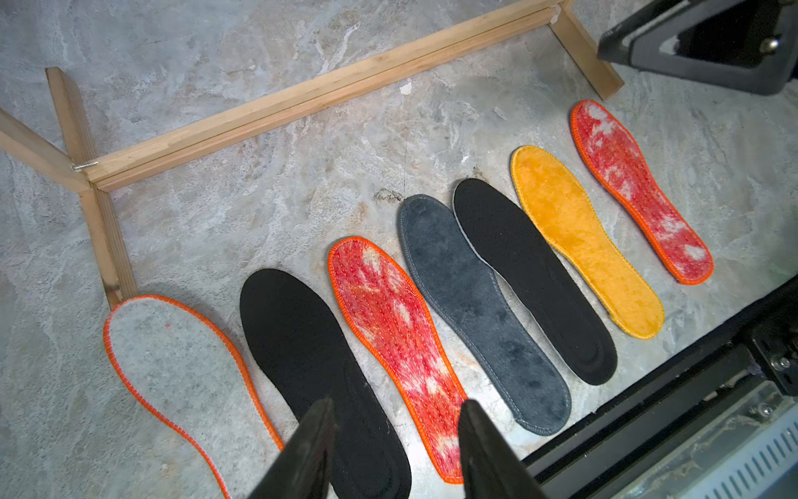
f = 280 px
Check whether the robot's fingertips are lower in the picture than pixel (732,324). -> Yes.
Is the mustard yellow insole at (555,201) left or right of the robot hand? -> Should be right.
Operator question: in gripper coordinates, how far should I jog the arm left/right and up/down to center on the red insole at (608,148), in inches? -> Go 10.5 in right and 1.6 in up.
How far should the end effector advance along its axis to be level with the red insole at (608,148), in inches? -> It's 11.9 in.
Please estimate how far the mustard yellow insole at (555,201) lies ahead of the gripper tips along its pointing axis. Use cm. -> 25.3 cm ahead.
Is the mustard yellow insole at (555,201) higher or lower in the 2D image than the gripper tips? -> The mustard yellow insole at (555,201) is higher in the 2D image.
